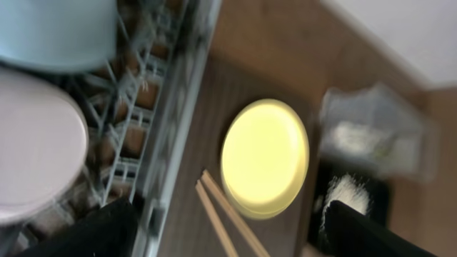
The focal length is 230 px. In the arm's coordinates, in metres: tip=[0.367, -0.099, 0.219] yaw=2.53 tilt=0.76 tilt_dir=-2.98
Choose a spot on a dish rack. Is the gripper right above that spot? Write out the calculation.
Dish rack: at (161, 61)
Spot straight below the gripper: (128, 163)
Error right in the picture ≈ 0.035 m
Error up in the picture ≈ 0.127 m
Picture right, in the arm's axes = (cos(yaw), sin(yaw)) = (cos(2.53), sin(2.53)) = (-0.819, 0.574)
Picture up, in the arm's axes = (-sin(yaw), cos(yaw)) = (-0.574, -0.819)
Move = error right * picture right + error up * picture up = 0.035 * (-0.819, 0.574) + 0.127 * (-0.574, -0.819) = (-0.102, -0.084) m
New position = tip + move = (0.367, -0.099) + (-0.102, -0.084) = (0.265, -0.183) m
Distance to move = sqrt((-0.102)^2 + (-0.084)^2) = 0.132 m
Lined up (within 0.02 m)? 0.132 >= 0.02, so no
